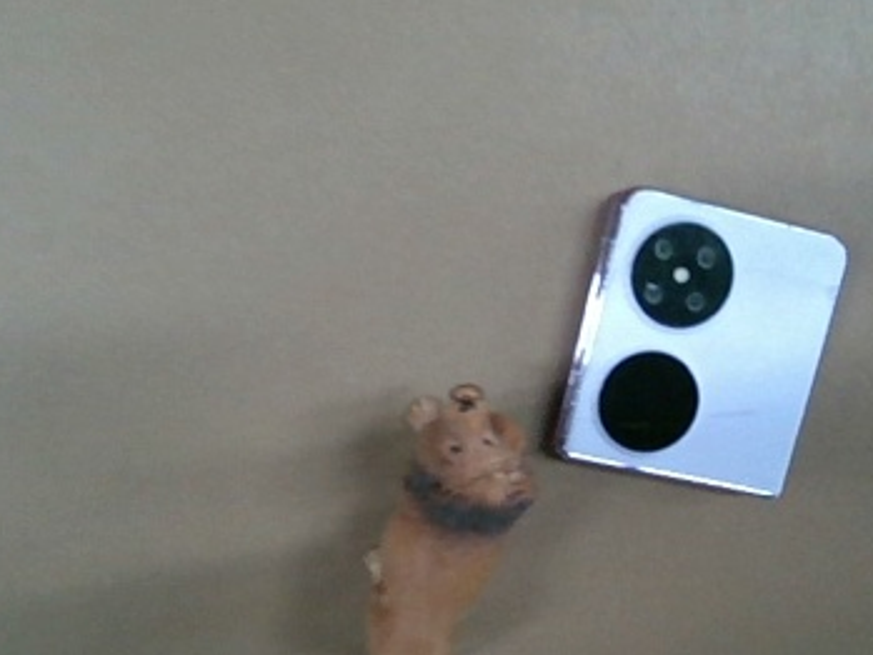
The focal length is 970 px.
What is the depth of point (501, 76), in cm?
28.9
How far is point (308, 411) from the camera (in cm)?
30.0
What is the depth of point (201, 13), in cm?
27.6
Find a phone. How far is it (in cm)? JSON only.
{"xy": [709, 303], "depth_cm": 29.1}
